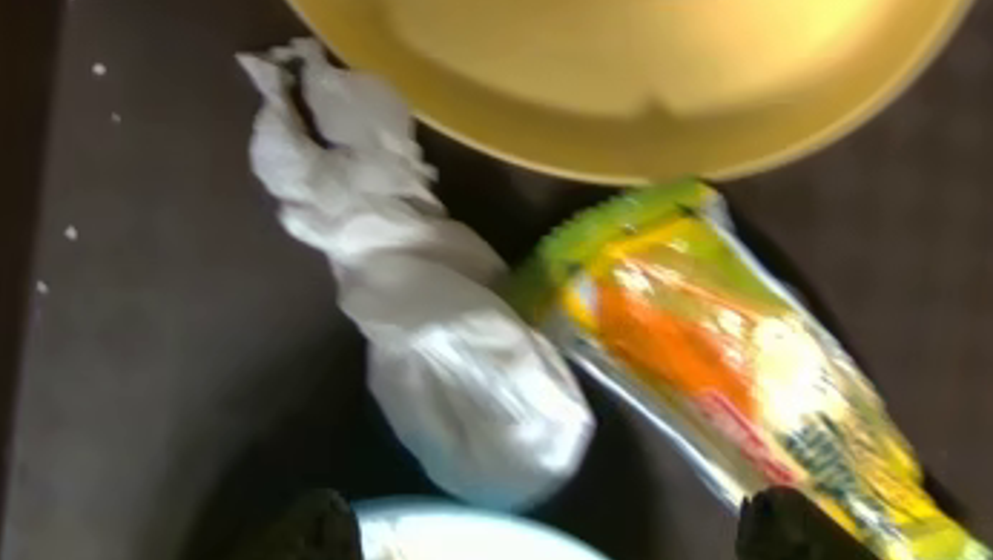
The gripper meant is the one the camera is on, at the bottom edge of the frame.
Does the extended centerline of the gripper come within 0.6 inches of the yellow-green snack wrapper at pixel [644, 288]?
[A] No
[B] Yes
A
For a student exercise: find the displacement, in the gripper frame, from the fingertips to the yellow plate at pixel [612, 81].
0.7 inches to the right, then 0.2 inches up, then 5.2 inches forward
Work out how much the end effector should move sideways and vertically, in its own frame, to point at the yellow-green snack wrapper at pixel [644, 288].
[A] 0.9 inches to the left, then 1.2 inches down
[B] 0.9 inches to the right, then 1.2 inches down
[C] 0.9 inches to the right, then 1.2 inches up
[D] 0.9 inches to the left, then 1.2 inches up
B
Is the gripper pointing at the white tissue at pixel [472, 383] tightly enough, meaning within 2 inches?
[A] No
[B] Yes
B
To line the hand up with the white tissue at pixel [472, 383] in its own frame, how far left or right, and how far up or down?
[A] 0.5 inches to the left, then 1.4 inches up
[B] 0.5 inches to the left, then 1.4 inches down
B
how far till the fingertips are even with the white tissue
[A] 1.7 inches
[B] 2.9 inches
B
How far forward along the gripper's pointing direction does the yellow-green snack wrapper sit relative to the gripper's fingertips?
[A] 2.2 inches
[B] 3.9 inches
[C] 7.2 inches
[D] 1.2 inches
B
